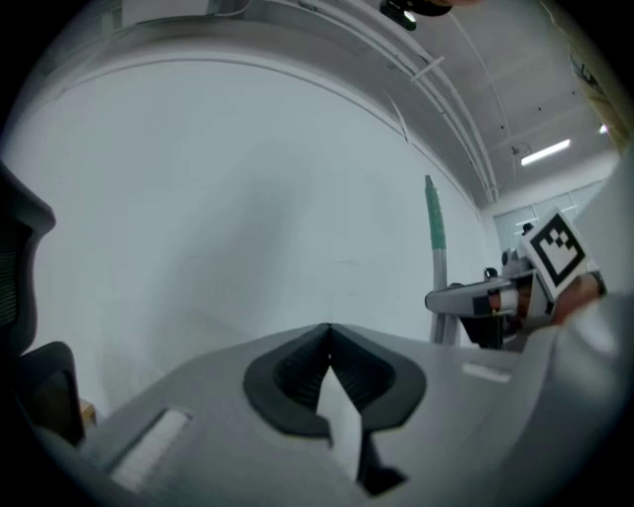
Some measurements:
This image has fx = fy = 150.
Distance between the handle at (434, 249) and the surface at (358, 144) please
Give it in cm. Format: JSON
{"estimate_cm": 62.0}
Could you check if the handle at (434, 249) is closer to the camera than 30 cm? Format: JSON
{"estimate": true}
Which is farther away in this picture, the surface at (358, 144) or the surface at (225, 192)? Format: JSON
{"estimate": "surface at (358, 144)"}
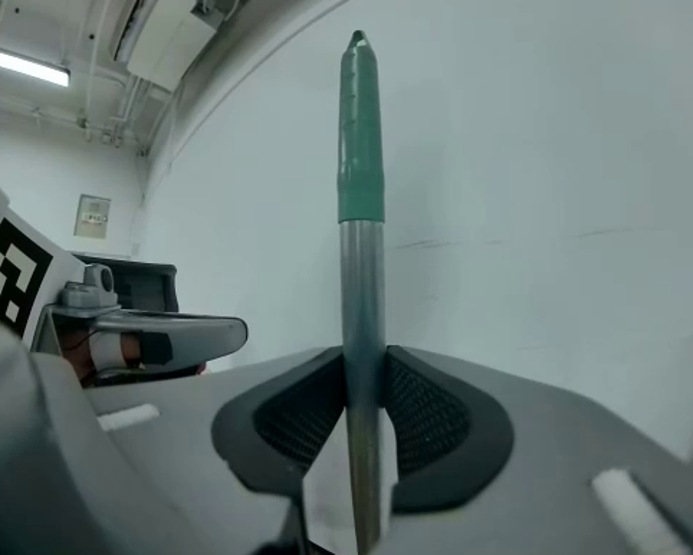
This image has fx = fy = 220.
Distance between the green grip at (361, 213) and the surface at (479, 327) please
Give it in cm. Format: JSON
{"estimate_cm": 30.5}
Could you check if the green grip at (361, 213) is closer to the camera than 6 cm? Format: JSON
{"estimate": false}
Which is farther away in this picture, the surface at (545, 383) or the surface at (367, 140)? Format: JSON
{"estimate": "surface at (545, 383)"}
